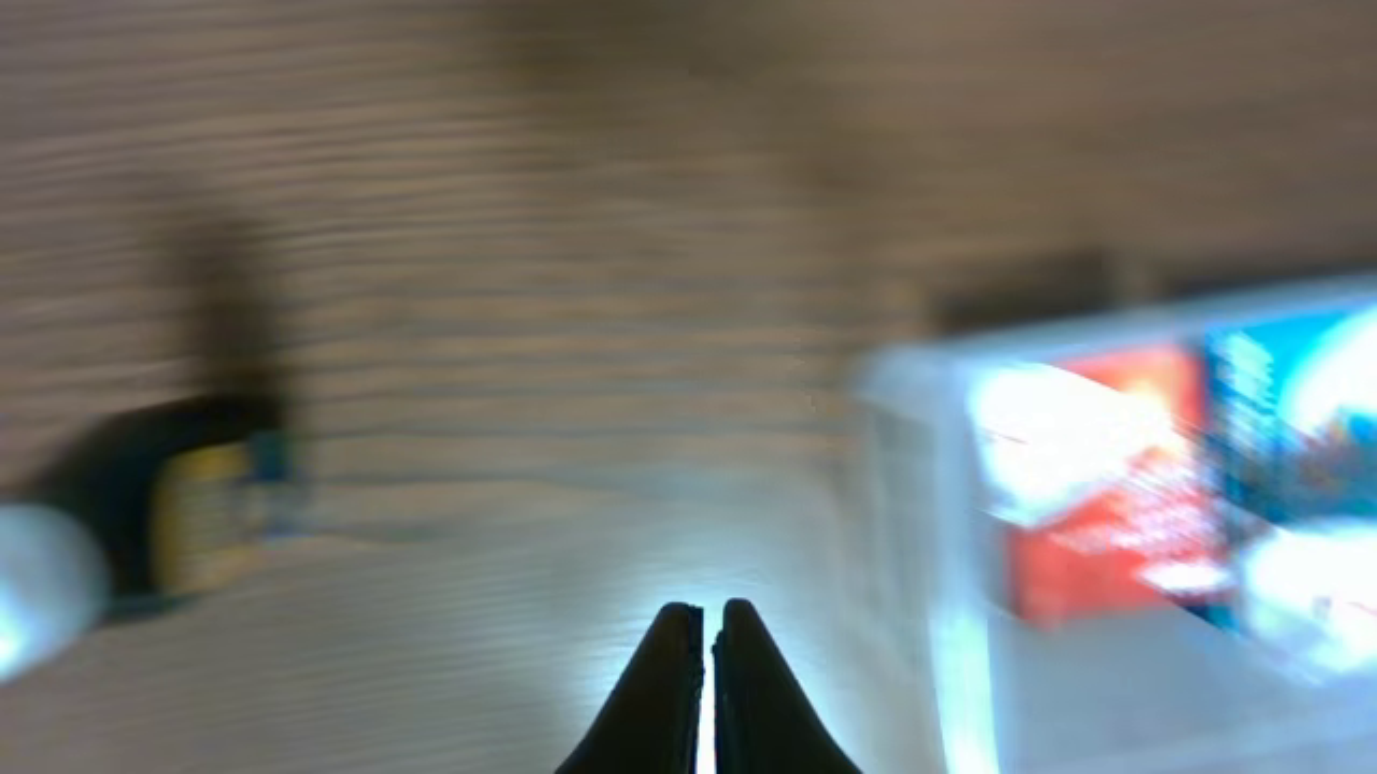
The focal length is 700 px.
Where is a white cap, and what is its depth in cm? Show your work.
Position in the image: (54, 583)
Edges: (53, 510), (53, 656)
Size in pixels = 656 - 510 = 146 px
Real size ≈ 2.7 cm
Distance = focal length · real size / size in pixels = 700 · 2.7 / 146 = 12.9 cm
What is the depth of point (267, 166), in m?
0.215
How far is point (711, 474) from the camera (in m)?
0.241
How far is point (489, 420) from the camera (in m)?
0.231
